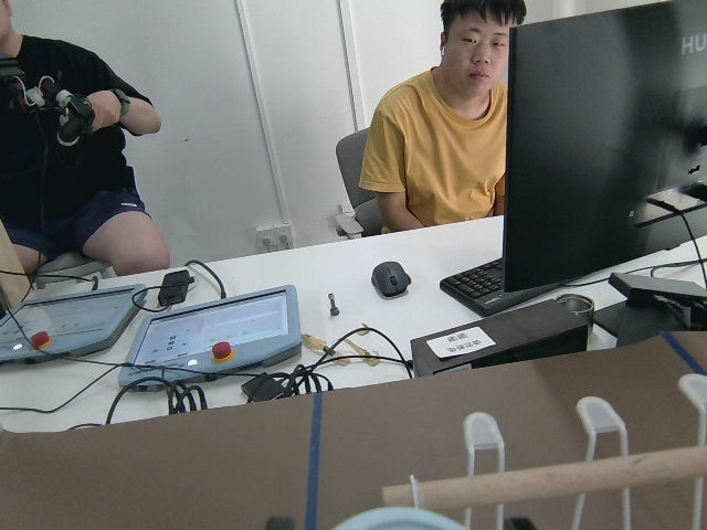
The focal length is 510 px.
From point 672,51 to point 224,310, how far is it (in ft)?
2.585

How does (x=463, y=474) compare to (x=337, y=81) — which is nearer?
(x=463, y=474)

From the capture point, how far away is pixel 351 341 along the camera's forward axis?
0.858 m

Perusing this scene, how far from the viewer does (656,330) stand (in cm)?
69.8

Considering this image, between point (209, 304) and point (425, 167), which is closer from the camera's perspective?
point (209, 304)

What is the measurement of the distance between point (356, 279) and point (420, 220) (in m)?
0.458

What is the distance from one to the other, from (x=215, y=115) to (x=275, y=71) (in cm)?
33.8

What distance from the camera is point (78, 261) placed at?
1.537m

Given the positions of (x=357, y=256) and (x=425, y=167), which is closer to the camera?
(x=357, y=256)

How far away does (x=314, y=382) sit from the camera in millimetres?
682

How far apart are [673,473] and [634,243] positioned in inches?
20.74

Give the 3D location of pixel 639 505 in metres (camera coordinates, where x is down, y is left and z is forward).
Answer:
(0.192, -0.226, 0.404)

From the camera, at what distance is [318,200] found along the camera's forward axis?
99.95 inches

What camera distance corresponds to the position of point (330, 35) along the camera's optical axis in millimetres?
2245

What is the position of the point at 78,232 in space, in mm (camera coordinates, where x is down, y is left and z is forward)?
(-90, 806, 1491)

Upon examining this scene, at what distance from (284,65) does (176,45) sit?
46.6 cm

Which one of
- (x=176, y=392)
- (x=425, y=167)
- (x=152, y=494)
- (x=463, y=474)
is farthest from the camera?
(x=425, y=167)

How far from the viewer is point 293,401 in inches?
22.88

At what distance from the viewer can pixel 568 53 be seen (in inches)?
21.27

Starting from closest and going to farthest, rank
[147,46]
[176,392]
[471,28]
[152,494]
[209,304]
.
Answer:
[152,494] → [176,392] → [209,304] → [471,28] → [147,46]

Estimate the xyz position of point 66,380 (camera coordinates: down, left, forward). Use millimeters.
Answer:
(203, 499, 884)

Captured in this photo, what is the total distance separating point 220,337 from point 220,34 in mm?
1759

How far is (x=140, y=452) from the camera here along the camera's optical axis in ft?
1.782
